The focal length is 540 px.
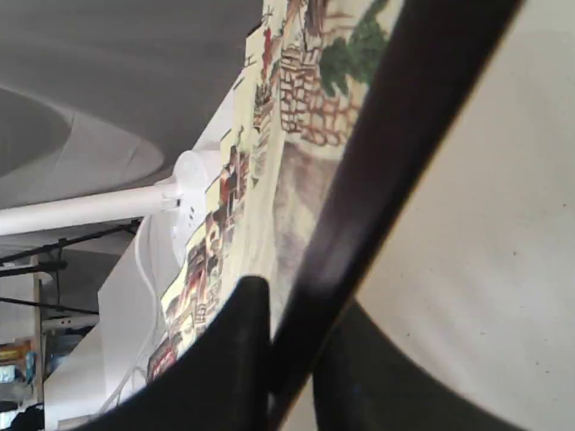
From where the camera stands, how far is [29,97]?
6.243 feet

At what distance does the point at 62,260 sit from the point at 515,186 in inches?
96.96

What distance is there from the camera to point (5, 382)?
299.8cm

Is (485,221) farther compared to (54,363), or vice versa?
(54,363)

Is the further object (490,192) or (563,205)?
(490,192)

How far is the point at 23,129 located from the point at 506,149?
2029 millimetres

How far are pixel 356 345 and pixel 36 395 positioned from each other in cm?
306.0

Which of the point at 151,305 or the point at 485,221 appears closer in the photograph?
the point at 485,221

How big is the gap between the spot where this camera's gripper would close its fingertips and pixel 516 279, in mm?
195

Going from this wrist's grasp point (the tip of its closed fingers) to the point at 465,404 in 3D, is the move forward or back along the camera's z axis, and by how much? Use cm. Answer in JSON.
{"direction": "back", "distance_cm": 5.3}

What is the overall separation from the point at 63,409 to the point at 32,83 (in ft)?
3.527

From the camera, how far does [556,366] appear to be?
263 mm

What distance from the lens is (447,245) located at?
1.037 ft

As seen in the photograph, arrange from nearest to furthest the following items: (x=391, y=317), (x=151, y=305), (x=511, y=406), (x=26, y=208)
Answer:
1. (x=511, y=406)
2. (x=391, y=317)
3. (x=26, y=208)
4. (x=151, y=305)

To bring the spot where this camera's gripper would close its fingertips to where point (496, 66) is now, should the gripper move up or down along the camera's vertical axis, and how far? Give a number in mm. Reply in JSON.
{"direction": "up", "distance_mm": 102}

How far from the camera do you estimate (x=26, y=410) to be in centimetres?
332.1

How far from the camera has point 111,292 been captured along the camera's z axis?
44.24 inches

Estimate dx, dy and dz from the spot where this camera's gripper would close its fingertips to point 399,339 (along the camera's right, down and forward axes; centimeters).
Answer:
(7.3, 5.8, 23.9)

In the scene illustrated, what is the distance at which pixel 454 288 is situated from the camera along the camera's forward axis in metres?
0.314

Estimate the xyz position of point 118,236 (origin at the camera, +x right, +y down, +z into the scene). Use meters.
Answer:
(-0.723, 0.087, 2.337)

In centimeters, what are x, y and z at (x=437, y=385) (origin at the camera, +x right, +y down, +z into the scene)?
(2.0, 2.2, 7.3)

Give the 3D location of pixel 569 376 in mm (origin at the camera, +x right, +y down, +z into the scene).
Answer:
(131, 74, 258)

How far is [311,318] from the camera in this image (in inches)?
3.48

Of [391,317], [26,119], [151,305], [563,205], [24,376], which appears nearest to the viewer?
[563,205]

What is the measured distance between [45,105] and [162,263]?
1390mm

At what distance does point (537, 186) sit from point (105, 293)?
41.89 inches

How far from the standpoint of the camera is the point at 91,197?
58.8 cm
